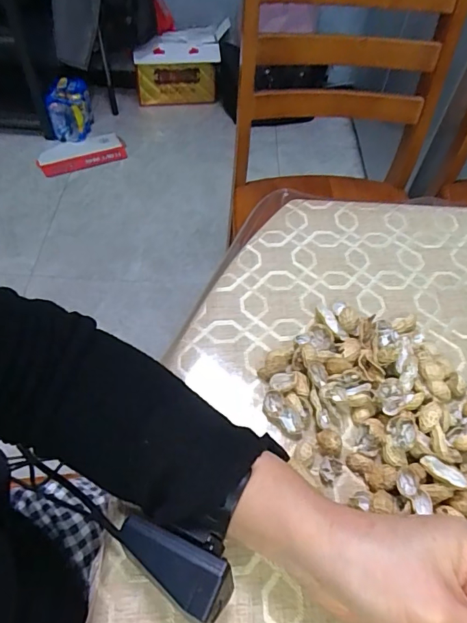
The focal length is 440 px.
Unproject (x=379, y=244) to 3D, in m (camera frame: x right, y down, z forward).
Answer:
(0.156, -0.072, 0.476)

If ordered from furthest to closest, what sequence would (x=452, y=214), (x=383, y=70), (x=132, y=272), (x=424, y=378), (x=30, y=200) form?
(x=30, y=200), (x=132, y=272), (x=383, y=70), (x=452, y=214), (x=424, y=378)

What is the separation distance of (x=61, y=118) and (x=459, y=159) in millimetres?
1340

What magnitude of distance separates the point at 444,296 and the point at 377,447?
186mm

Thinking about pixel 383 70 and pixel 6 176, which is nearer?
pixel 383 70

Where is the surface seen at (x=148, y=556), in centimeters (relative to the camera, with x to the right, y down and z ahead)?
(-4.9, 14.0, 25.2)

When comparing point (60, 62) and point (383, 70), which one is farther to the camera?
point (60, 62)

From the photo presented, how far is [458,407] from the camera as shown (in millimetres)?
358

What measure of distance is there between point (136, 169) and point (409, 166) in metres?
1.01

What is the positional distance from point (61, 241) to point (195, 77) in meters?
0.93

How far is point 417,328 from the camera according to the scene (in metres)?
0.40

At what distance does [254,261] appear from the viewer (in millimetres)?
448

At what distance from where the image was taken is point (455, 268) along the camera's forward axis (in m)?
0.46

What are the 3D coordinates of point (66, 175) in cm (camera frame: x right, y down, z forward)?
(-58.9, -48.0, 156.6)

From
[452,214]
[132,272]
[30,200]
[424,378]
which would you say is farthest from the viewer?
[30,200]

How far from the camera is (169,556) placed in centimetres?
24.8

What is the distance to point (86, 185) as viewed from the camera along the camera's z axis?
154.9cm

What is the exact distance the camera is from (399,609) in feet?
0.69

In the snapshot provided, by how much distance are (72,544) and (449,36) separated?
1.00 metres

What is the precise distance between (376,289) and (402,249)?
69mm

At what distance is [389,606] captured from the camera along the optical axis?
0.21 meters

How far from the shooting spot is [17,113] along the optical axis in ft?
5.32

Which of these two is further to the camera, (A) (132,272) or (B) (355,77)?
(A) (132,272)
